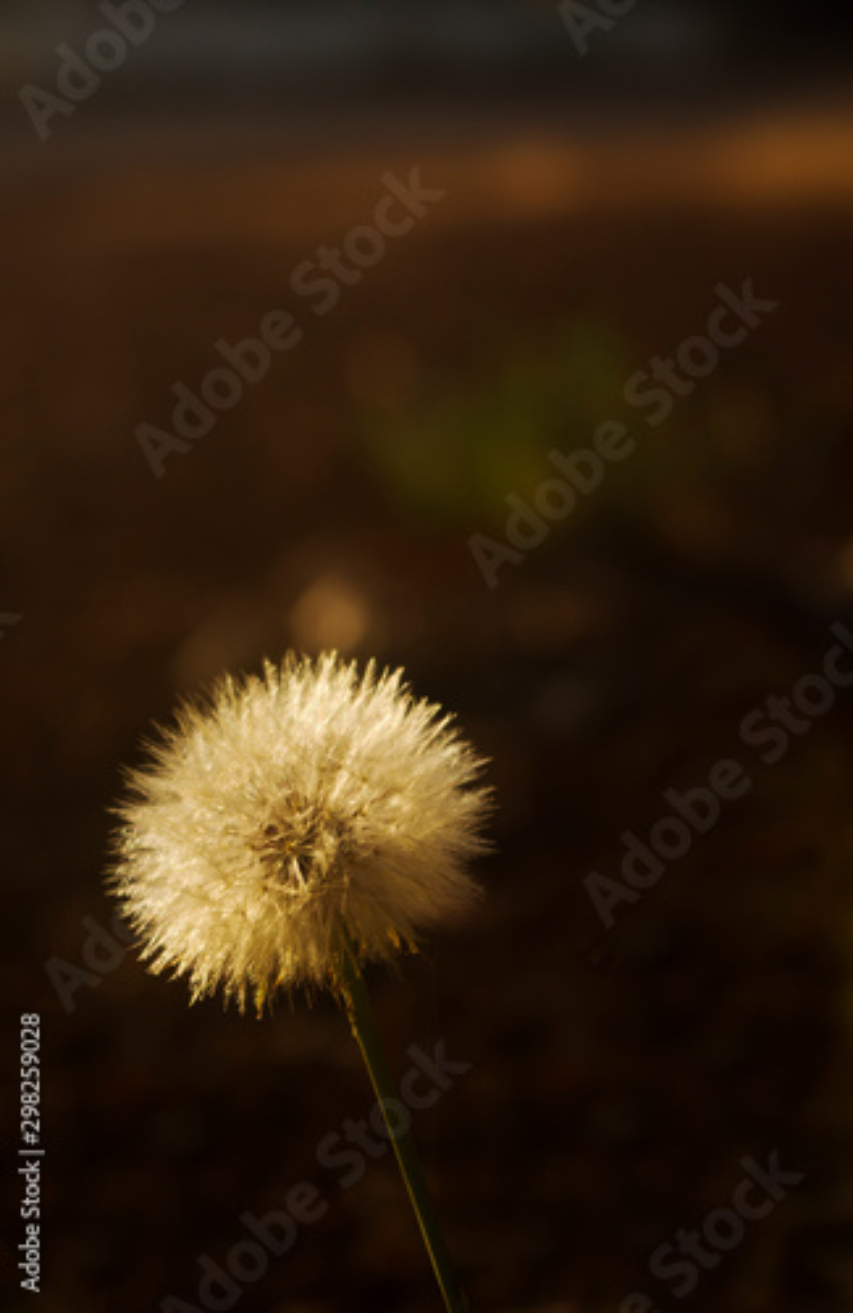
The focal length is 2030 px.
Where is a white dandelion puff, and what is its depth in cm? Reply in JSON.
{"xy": [297, 828], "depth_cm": 22.0}
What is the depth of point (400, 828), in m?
0.220
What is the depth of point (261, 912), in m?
0.215
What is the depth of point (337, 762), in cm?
22.2
